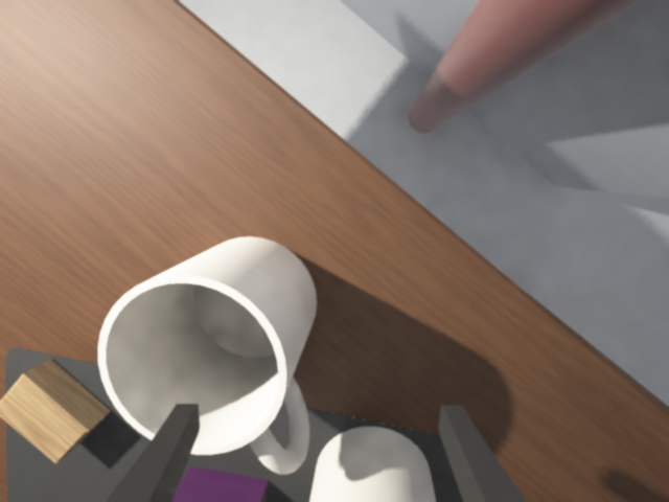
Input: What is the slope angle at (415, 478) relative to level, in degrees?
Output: 90
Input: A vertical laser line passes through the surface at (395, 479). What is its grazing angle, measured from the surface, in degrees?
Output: 0
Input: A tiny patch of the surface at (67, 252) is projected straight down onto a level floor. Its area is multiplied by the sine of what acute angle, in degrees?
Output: 90
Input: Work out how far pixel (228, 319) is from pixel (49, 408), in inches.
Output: 4.6
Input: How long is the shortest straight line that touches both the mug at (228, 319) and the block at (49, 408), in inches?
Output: 3.4
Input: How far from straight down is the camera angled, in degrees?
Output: 13
